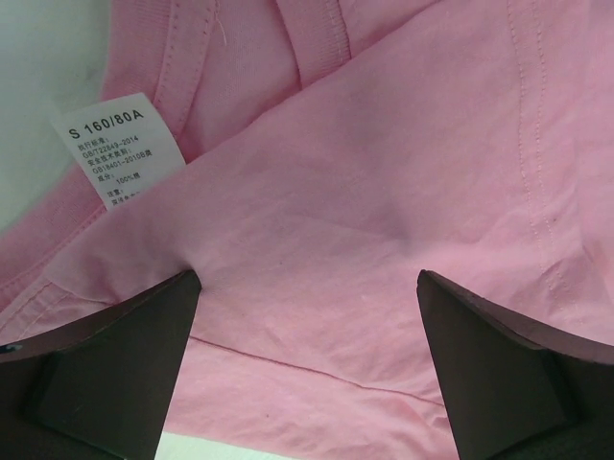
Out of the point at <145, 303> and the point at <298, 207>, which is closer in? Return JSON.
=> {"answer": "point at <145, 303>"}
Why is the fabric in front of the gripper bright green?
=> The fabric is actually pink, not green.
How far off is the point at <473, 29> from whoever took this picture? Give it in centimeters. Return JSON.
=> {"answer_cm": 11.1}
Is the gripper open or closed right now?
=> The gripper is open, with a wide gap between its two dark fingers.
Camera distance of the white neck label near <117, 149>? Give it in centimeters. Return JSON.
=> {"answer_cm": 11.3}
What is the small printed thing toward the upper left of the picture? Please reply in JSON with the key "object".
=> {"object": "white clothing label"}
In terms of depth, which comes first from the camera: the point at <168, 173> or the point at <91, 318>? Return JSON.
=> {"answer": "point at <91, 318>"}
